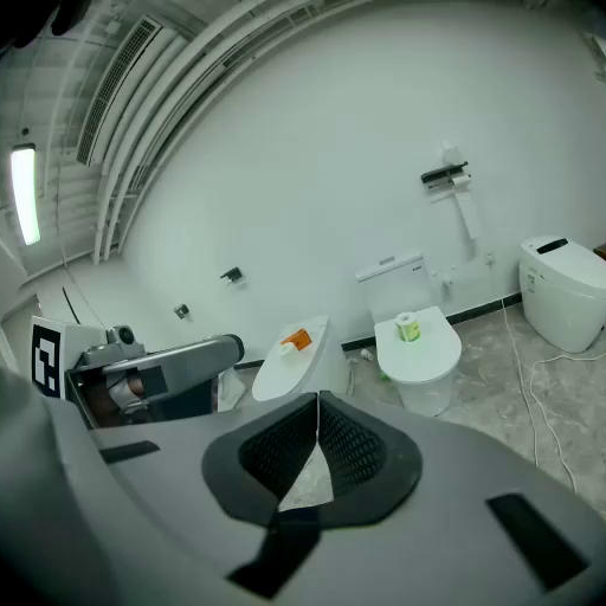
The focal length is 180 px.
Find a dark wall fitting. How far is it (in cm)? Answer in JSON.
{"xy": [445, 174], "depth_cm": 81.6}
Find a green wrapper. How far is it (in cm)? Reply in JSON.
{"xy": [407, 328], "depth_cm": 74.0}
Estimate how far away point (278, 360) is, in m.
1.026
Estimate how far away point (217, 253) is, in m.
1.544
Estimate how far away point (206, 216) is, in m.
1.401
